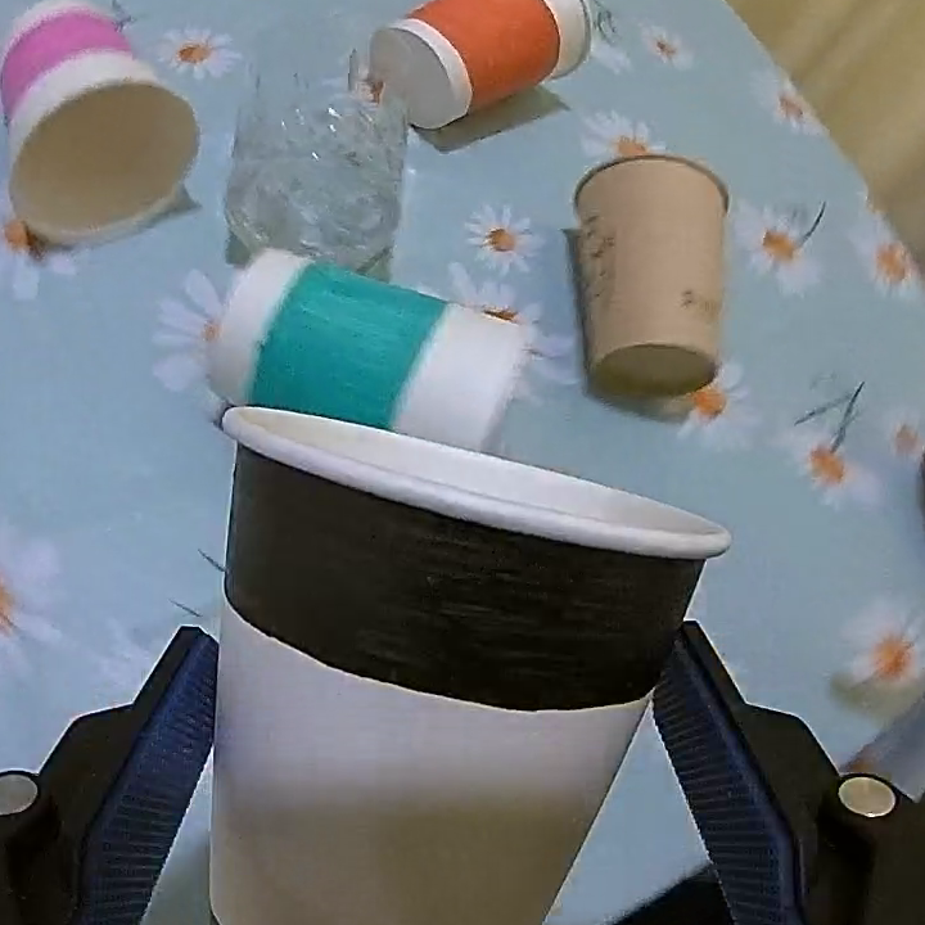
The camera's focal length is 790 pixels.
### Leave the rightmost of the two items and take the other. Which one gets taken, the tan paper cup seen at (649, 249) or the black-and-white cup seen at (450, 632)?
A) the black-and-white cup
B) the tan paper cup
A

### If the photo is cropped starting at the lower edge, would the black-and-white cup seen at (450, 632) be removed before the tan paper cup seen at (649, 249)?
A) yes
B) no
A

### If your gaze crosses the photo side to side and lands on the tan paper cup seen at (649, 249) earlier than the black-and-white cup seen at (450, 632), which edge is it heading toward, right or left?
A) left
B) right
A

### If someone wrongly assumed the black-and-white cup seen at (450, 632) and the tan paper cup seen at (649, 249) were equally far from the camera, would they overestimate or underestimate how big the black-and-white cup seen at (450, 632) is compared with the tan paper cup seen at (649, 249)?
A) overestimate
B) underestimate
A

